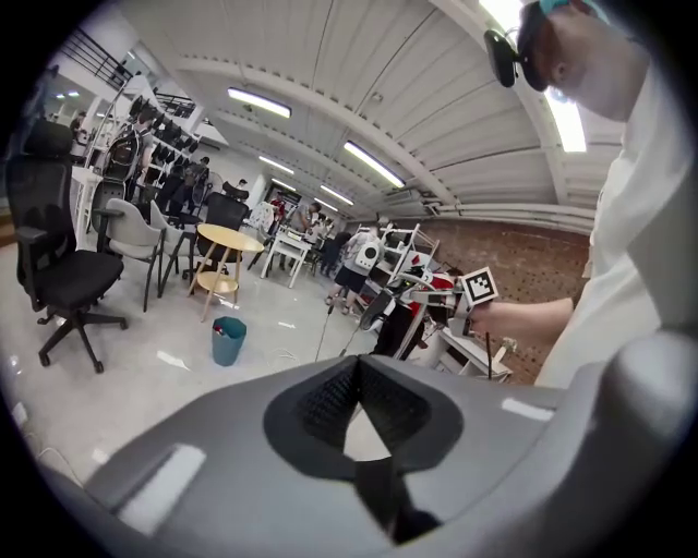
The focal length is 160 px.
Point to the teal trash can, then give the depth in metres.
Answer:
[229,340], 0.818 metres

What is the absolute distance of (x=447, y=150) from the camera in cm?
174.1

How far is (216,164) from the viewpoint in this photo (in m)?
3.807

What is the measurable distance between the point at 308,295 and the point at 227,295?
1.372 metres

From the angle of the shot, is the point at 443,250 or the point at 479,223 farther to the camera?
the point at 443,250

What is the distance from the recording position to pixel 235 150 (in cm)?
390.5

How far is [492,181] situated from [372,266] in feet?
7.245

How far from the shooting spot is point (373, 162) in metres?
2.320

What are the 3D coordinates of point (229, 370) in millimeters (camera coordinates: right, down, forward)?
(-833, 633, 873)

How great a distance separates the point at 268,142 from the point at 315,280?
410.5cm

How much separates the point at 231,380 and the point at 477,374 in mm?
2100

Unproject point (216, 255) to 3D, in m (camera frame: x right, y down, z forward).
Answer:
(-1.373, -0.211, 1.377)

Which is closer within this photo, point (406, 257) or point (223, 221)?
point (223, 221)

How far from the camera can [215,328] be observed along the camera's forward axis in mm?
873

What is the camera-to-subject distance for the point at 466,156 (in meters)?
1.642

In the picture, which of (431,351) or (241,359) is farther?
(431,351)

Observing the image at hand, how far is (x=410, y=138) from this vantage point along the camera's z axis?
6.213 ft

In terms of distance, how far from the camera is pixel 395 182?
2584 millimetres
